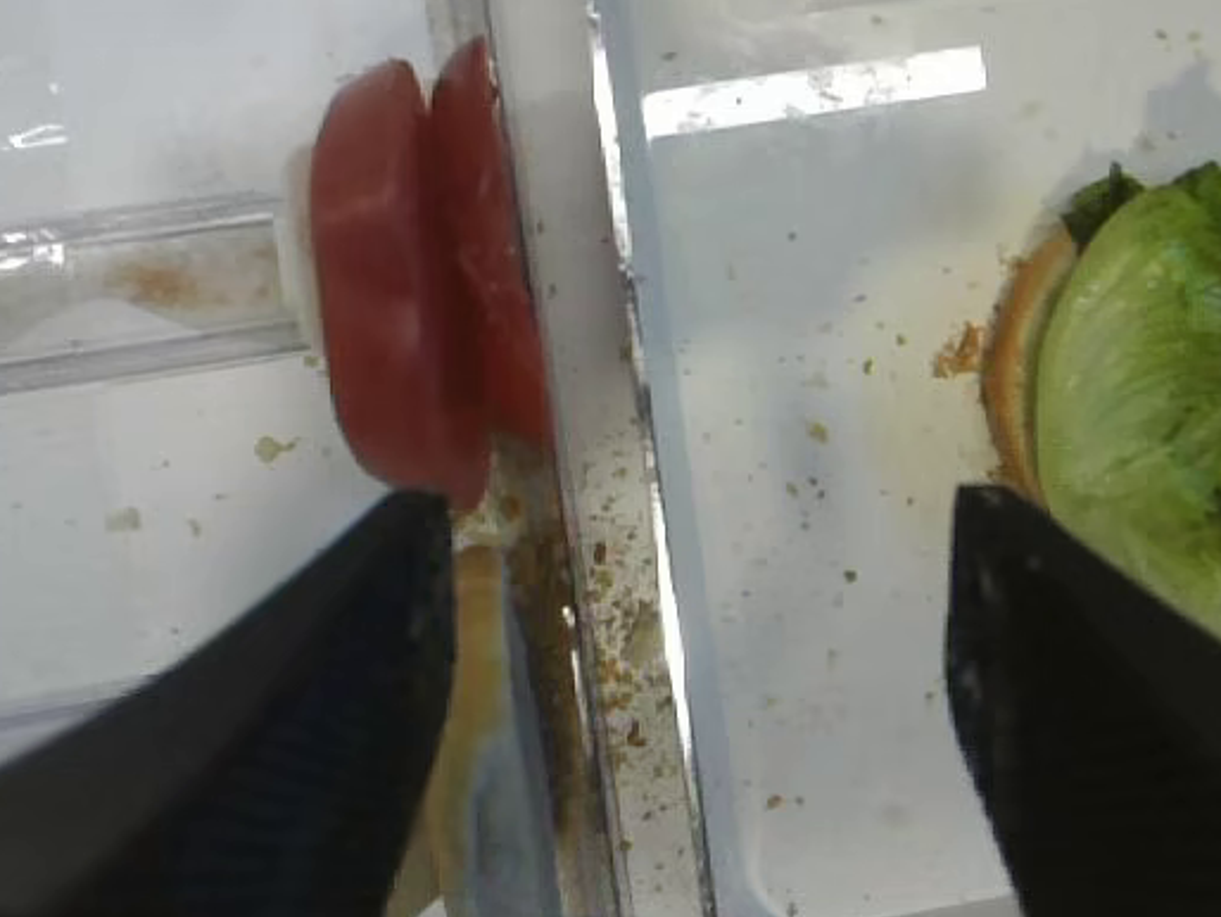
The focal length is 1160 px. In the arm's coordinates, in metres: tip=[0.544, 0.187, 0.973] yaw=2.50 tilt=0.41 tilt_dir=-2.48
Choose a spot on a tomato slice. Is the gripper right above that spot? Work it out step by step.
Tomato slice: at (466, 136)
Going straight down, the gripper lands at: (621, 434)
Gap right in the image ~ -0.029 m
Gap up in the image ~ 0.058 m
Image right, in the arm's axes = (cos(yaw), sin(yaw)) = (cos(2.50), sin(2.50)) = (-0.801, 0.598)
Image up, in the arm's axes = (-sin(yaw), cos(yaw)) = (-0.598, -0.801)
Move = gap right * image right + gap up * image up = -0.029 * (-0.801, 0.598) + 0.058 * (-0.598, -0.801) = (-0.011, -0.064) m
Goal = tip + move = (0.544, 0.187) + (-0.011, -0.064) = (0.533, 0.123) m
Length of the move = sqrt((-0.011)**2 + (-0.064)**2) = 0.065 m
Lined up (within 0.02 m)? 0.065 >= 0.02, so no
